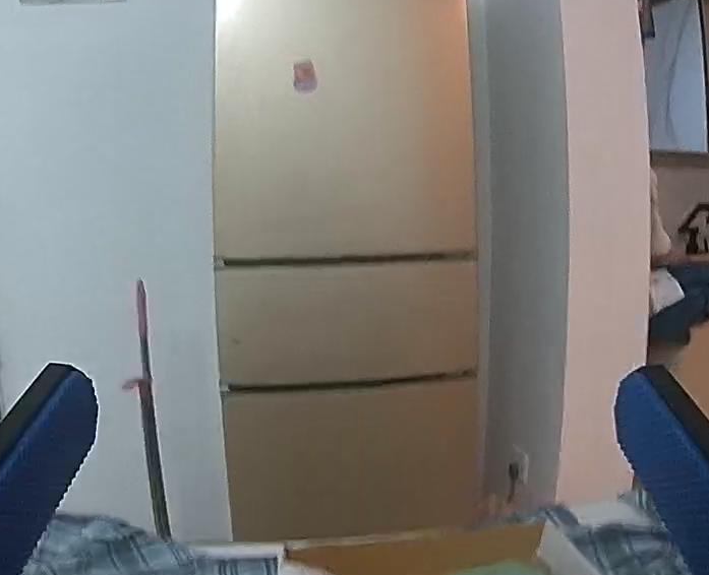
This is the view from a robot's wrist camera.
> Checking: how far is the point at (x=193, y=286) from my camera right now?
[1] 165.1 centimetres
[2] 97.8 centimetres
1
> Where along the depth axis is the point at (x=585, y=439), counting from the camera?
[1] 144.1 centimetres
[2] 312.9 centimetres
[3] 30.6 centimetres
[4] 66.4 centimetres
1
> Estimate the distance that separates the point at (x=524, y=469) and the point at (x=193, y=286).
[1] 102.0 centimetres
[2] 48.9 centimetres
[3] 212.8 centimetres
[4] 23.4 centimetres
1
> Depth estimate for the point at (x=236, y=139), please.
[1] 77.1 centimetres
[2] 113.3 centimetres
2
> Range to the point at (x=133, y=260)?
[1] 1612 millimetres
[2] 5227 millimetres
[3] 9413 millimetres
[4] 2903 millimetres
1
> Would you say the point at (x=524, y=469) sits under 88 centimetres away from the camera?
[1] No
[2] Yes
1
